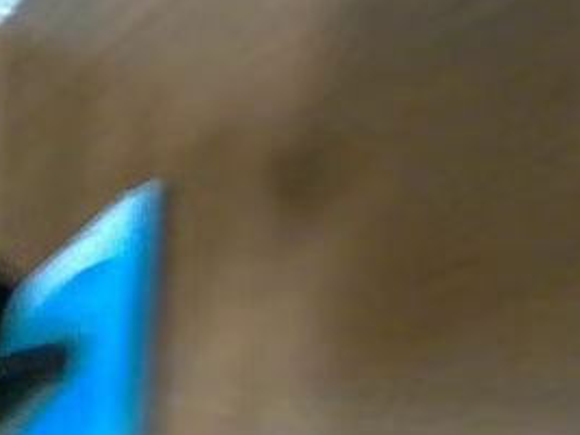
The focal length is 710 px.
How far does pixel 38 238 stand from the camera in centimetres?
68.5

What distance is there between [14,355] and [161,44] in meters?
0.298

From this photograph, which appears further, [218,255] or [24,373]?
[218,255]

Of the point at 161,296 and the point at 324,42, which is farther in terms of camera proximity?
the point at 161,296

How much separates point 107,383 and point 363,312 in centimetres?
12.2

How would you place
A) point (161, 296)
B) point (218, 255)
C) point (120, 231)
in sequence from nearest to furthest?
1. point (120, 231)
2. point (218, 255)
3. point (161, 296)

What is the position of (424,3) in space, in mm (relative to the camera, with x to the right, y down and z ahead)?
(51, -81, 266)

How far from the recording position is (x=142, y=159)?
1.581 ft

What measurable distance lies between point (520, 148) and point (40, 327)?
170mm

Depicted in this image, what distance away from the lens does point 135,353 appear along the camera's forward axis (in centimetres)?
18.5

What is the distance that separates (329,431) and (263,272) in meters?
0.085

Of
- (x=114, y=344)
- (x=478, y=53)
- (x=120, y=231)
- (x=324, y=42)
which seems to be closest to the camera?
(x=114, y=344)

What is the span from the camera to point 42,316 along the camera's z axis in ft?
0.803

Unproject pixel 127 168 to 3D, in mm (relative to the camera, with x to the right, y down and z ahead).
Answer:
(-117, -35, 503)

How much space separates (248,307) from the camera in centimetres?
35.1

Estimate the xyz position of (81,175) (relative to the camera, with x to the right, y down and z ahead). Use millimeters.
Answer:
(-174, -35, 587)

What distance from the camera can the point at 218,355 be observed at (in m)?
0.372

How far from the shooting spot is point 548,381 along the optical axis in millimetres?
208

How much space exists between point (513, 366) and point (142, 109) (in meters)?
0.343

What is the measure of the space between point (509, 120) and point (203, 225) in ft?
0.694

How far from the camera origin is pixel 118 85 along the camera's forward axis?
0.536 meters

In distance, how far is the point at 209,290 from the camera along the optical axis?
38.5 centimetres
